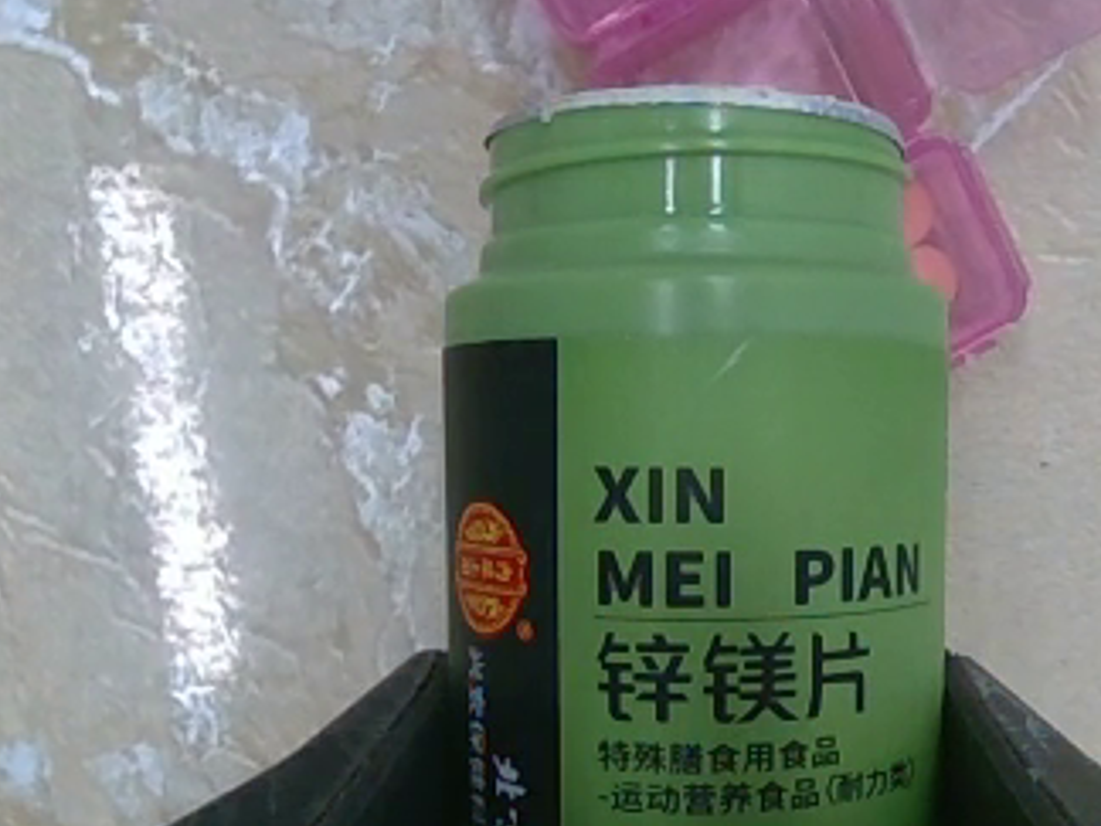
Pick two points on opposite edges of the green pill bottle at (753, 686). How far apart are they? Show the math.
True span: about 4.4 cm
Edges: (453, 686), (939, 686)
Span in pixels = 939 - 453 = 486 px
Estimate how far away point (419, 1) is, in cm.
18.0
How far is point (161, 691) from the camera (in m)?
0.195
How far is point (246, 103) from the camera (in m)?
0.180
